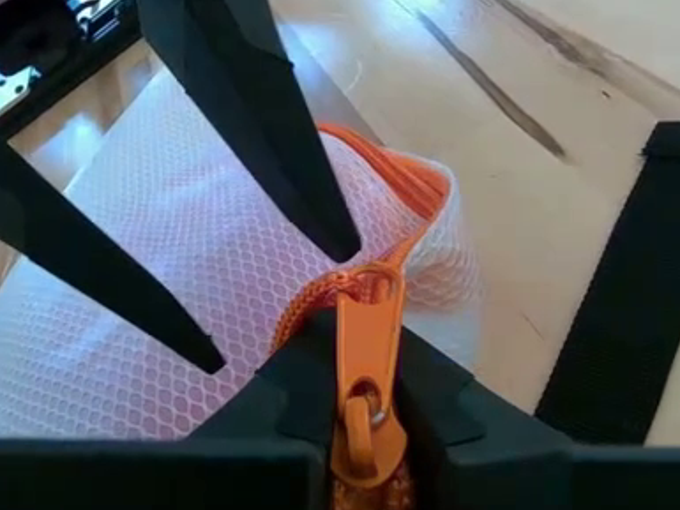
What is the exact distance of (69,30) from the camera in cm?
12.6

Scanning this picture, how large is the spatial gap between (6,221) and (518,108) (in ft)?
0.638

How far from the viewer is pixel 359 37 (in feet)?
1.029

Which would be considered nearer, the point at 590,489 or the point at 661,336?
the point at 590,489

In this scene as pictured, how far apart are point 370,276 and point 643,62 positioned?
17.4 centimetres

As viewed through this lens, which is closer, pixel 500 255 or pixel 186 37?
pixel 186 37

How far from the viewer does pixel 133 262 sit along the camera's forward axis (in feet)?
0.308

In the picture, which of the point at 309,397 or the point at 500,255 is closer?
the point at 309,397

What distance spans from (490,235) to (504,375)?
51 mm

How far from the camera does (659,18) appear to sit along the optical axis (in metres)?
0.221

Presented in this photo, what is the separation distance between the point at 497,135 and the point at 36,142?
1.291ft

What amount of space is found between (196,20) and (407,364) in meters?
0.067

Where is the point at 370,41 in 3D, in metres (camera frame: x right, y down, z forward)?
(0.016, -0.115, 0.307)

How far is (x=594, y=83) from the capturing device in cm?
21.8

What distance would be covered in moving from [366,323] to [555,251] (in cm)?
12.0

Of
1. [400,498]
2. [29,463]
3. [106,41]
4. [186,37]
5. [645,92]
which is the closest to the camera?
[29,463]

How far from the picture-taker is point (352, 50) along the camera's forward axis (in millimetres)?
311

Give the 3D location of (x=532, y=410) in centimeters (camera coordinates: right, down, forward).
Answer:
(5.2, 4.3, 16.3)

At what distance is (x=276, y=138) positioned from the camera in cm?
10.1

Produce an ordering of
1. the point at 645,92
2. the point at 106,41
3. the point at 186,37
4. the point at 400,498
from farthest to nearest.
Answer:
the point at 106,41
the point at 645,92
the point at 186,37
the point at 400,498

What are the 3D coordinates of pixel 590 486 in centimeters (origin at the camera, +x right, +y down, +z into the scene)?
(1.5, 1.4, 3.7)

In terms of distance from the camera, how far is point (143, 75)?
0.428 meters

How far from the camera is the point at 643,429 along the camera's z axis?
0.147 meters
